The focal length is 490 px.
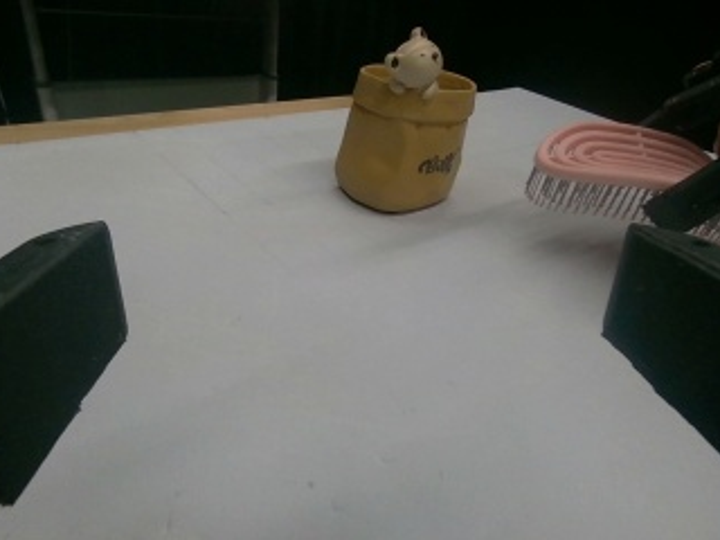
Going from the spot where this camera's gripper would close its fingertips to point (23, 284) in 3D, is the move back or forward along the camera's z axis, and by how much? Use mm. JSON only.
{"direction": "back", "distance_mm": 49}

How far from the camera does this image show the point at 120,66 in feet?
4.97

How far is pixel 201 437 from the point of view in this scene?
0.16 meters

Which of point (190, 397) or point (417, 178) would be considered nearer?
point (190, 397)

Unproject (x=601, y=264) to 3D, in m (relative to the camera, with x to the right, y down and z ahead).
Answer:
(0.145, -0.003, 0.299)

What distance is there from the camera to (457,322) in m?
0.23

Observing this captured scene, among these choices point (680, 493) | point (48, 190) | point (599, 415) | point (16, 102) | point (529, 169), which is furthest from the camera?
point (16, 102)

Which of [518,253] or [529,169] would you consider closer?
[518,253]

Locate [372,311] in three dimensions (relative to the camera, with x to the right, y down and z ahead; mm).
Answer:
(6, 20, 230)

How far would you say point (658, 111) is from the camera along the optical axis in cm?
30.2

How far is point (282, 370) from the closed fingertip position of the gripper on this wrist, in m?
0.10

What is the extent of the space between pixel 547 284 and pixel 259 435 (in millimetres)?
180

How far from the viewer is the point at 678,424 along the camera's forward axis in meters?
0.20

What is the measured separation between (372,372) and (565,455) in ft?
0.25

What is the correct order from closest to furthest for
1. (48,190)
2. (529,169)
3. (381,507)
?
(381,507) → (48,190) → (529,169)

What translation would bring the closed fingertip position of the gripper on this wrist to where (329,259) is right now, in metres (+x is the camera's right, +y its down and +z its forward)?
(-0.017, -0.001, 0.154)

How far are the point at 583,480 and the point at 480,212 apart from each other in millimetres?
201

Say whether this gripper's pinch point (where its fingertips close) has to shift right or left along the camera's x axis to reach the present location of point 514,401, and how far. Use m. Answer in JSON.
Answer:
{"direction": "right", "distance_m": 0.060}

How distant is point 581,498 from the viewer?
16.3 centimetres

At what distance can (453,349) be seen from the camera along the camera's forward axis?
0.21 meters

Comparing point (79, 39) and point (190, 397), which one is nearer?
point (190, 397)

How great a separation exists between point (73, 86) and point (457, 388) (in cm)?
167.9

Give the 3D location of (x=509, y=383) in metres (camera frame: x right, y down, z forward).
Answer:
(0.061, 0.047, 0.202)

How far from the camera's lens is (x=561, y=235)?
1.065ft

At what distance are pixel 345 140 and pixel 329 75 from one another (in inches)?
86.21

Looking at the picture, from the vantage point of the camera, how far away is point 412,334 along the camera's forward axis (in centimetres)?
22.0

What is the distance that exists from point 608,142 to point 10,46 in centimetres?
160.4
